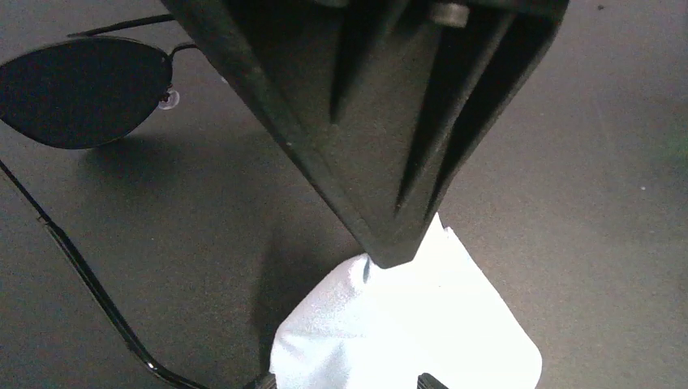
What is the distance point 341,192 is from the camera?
0.233 feet

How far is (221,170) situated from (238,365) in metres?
0.08

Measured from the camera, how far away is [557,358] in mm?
156

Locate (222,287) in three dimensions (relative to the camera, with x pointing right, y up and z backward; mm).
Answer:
(-51, -37, -145)

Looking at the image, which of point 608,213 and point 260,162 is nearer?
point 260,162

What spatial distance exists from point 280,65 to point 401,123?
2.8cm

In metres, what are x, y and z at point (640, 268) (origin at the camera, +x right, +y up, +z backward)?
(0.151, -0.037, -0.180)

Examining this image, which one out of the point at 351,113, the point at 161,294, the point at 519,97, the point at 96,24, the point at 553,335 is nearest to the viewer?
the point at 351,113

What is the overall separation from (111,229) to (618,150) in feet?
0.88

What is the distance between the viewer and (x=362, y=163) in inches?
2.78

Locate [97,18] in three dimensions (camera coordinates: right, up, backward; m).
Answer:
(-0.130, 0.093, -0.182)

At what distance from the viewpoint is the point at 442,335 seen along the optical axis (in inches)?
5.24

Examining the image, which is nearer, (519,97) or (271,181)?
(271,181)

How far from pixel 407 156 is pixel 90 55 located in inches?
4.45

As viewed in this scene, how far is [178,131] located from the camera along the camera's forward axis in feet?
0.54

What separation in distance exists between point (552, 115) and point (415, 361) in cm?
16.4

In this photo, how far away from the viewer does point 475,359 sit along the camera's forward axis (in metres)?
0.14

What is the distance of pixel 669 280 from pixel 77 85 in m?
0.28

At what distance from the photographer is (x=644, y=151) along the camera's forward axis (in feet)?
0.69

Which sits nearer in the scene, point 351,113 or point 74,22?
point 351,113

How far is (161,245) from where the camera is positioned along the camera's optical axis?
0.15 m

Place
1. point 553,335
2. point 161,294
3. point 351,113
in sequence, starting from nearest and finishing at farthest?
point 351,113 → point 161,294 → point 553,335

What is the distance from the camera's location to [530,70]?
67 millimetres
